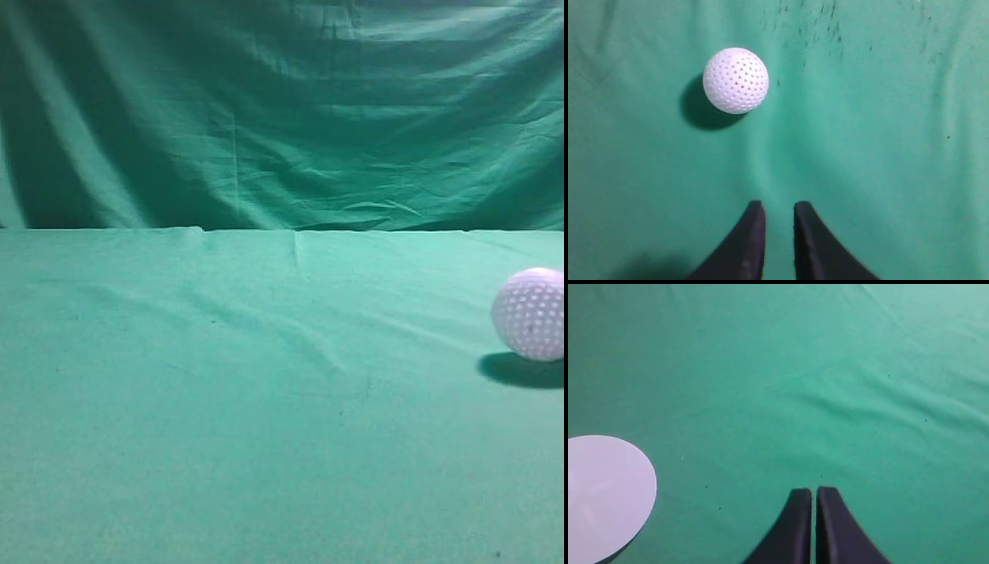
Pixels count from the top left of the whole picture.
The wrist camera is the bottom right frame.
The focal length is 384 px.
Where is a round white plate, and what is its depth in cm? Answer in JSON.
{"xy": [598, 500], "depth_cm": 31.8}
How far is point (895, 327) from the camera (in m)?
0.451
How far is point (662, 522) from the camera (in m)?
0.316
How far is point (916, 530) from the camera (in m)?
0.315
